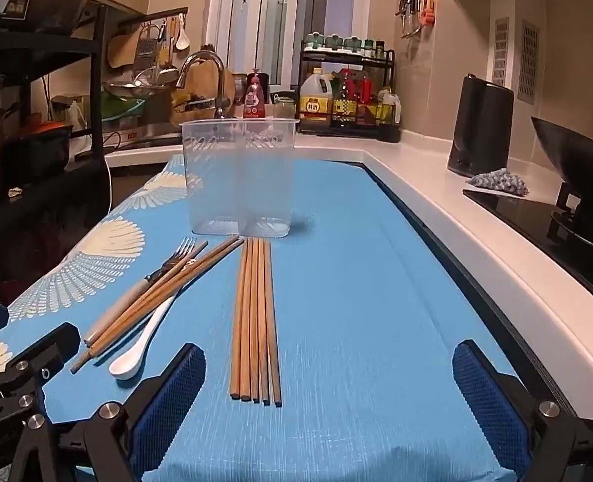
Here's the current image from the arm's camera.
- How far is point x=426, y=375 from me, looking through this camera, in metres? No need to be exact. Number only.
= 0.20
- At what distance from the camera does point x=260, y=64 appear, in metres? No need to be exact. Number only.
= 1.32
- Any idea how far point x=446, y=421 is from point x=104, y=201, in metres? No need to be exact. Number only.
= 1.02
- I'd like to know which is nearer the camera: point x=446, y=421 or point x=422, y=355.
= point x=446, y=421
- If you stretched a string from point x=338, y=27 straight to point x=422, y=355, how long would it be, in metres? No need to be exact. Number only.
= 1.52
